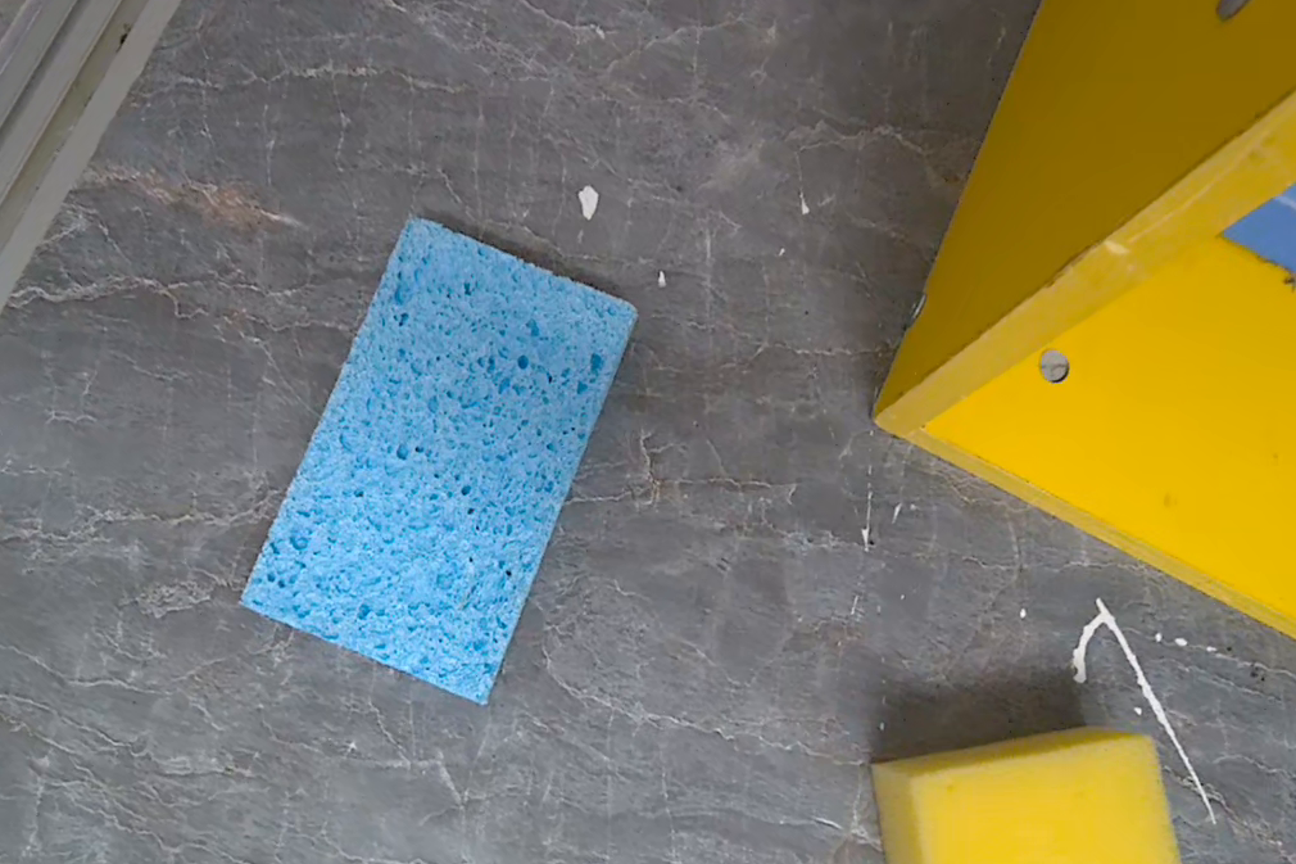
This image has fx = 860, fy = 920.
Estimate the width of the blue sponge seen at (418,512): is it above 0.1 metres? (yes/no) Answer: No
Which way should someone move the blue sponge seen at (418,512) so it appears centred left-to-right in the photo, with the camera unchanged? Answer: Right
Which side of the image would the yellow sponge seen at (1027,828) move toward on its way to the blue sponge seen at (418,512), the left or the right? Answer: Left
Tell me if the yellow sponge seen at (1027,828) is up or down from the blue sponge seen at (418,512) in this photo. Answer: Down
